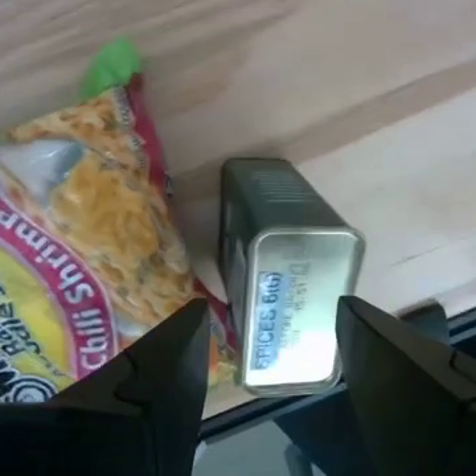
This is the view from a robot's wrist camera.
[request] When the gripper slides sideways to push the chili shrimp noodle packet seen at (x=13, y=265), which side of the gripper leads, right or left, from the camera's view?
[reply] left
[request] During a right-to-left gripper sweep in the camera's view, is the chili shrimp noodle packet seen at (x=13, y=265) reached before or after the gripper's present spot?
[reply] after
